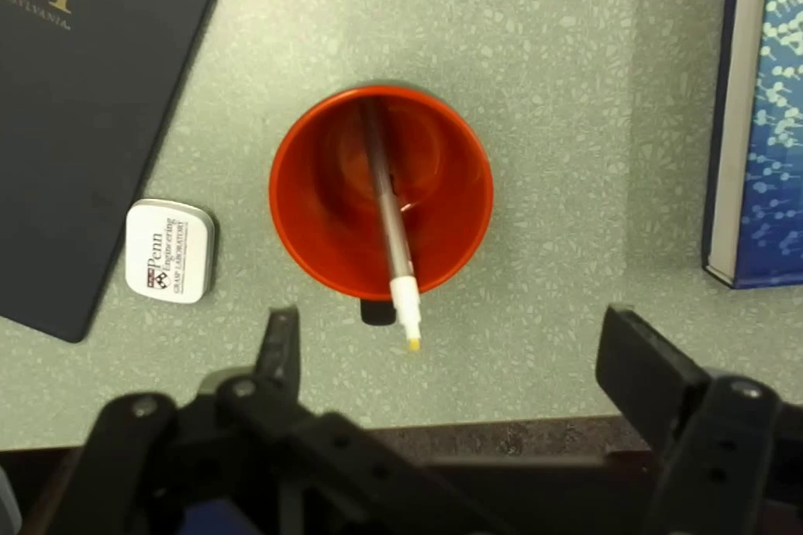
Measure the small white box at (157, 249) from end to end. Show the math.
True size ≈ 5.1 cm
Endpoints: (125, 247), (212, 254)
Size in pixels = √((212 − 125)² + (254 − 247)²) = 87 px
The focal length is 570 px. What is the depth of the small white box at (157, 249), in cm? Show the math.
Depth = focal length × true size / size in pixels = 570 × 5.1 / 87 = 33.4 cm
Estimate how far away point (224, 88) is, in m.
0.300
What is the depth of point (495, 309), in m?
0.333
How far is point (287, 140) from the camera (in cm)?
21.8
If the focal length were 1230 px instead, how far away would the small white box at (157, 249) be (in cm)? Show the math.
Depth = focal length × true size / size in pixels = 1230 × 5.1 / 87 = 72.1 cm
